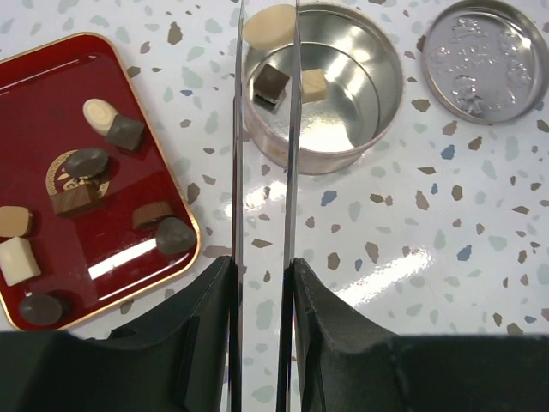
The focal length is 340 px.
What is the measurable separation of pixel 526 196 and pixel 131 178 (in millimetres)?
392

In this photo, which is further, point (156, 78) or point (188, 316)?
point (156, 78)

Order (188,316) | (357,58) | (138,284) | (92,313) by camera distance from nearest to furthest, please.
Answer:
(188,316)
(92,313)
(138,284)
(357,58)

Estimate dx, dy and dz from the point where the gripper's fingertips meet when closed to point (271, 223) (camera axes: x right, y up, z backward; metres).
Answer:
(0.000, 0.010, -0.167)

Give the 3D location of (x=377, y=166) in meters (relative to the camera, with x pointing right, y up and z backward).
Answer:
(0.097, 0.041, -0.331)

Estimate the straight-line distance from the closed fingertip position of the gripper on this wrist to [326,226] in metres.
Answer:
0.18

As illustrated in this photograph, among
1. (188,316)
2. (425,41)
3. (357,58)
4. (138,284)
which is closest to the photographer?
(188,316)

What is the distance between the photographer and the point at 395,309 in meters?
0.31

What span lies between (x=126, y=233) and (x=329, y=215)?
188 millimetres

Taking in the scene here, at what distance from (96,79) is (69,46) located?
0.04 metres

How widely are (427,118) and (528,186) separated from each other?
12.7cm

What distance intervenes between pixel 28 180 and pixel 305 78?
271mm

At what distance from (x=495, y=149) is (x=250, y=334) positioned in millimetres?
308

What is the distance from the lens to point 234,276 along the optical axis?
0.442ft

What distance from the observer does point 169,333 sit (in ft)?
0.22

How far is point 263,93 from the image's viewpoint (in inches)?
12.08

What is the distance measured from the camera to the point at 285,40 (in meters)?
0.31

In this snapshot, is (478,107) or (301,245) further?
(478,107)

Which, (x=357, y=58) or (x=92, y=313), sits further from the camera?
(x=357, y=58)

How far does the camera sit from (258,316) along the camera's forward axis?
303 mm

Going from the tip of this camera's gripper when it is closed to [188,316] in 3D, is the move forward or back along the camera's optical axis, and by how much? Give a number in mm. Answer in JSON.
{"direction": "back", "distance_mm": 66}

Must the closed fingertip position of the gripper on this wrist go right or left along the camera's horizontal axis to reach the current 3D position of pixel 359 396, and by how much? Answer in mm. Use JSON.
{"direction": "right", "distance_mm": 18}

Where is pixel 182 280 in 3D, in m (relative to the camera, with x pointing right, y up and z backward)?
(-0.088, -0.065, -0.302)

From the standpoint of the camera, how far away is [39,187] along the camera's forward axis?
0.983 feet

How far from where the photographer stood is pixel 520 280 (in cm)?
32.7

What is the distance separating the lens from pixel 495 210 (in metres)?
0.34

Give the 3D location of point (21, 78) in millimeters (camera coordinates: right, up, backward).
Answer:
(-243, 122, -311)
